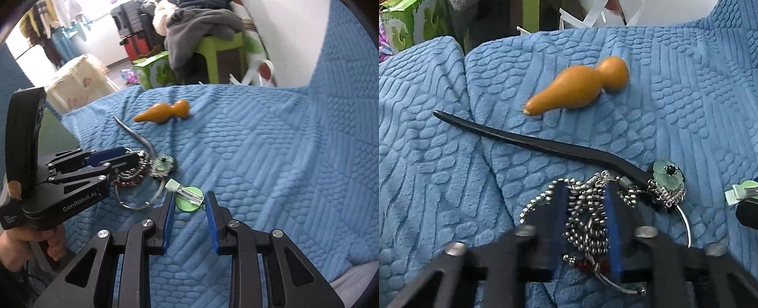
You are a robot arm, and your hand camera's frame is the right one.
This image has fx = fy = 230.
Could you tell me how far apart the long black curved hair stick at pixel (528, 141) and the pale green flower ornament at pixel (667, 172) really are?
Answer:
It's about 8.8 centimeters.
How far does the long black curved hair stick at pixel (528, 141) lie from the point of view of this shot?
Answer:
14.0 centimeters, roughly.
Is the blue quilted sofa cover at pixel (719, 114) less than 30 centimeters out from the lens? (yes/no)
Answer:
Yes.
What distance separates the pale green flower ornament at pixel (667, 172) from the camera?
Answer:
Around 13.4 centimeters.
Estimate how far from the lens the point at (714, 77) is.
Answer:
Somewhere near 22.2 centimeters.
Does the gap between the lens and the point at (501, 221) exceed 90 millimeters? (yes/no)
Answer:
Yes.
